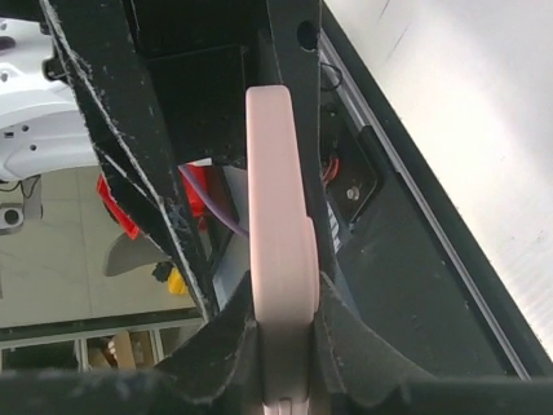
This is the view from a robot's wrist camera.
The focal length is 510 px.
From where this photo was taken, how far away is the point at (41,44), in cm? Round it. 33 centimeters
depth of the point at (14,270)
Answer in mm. 2702 millimeters
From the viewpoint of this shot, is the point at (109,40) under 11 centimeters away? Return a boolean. False
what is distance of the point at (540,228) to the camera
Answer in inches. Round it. 13 inches
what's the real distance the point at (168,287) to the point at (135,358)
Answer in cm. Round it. 44 centimeters
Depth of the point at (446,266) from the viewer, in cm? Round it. 40 centimeters
